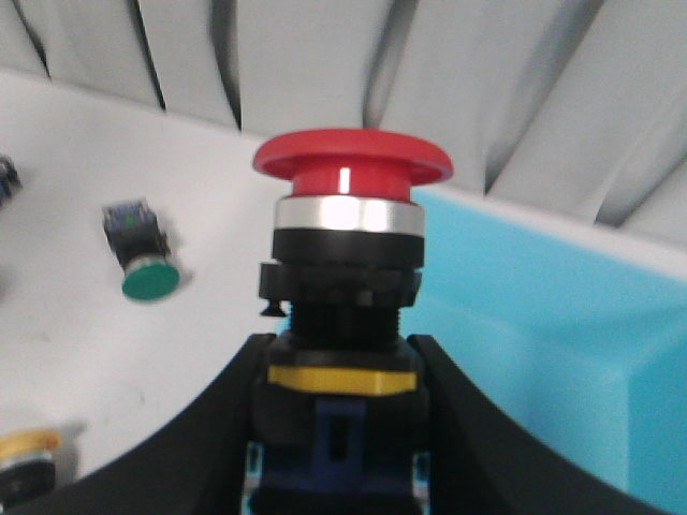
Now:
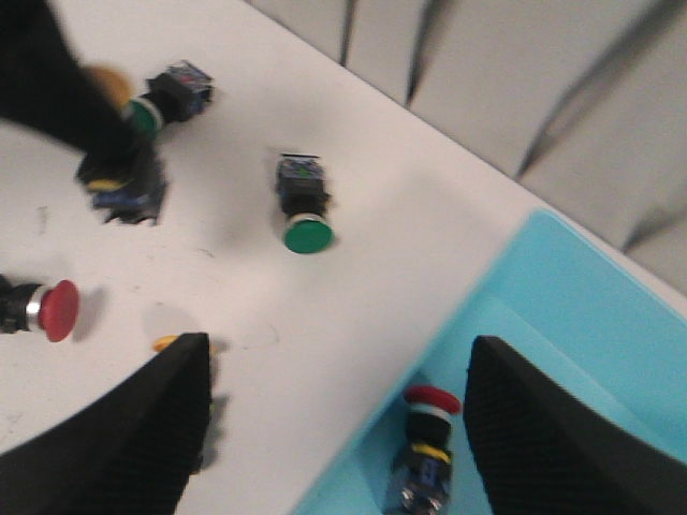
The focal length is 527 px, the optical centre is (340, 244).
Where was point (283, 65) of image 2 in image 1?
[95, 126]
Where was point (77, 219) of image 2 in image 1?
out of view
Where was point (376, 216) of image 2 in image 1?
[227, 240]
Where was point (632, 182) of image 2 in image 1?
[455, 127]
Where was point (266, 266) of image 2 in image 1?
[114, 327]
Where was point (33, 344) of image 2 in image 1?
out of view
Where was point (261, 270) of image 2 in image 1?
[109, 334]
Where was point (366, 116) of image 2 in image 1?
[195, 149]
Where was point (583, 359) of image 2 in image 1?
[468, 308]
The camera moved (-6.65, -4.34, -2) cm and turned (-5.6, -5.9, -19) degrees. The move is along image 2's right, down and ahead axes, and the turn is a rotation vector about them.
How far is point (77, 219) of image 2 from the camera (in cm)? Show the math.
Same point in image 1: out of view, so can't triangulate
Depth by eye ≈ 38.9 cm
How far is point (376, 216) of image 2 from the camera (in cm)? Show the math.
Same point in image 1: (227, 240)
Lens distortion: small
Corrected for the turn = (227, 240) rotated by (5.6, 5.9, 19) degrees = (297, 162)
Parallax in x = 297 − 376 = -79 px
Pixels from centre = 297 − 340 = -43 px
Depth = (focal length × move right − pixels from centre × move ahead) / parallax = (527 × (-6.65) − (-43) × (-2)) / (-79) = (-3504.55 − 86) / (-79) = -3590.55 / (-79) = 45.5 cm
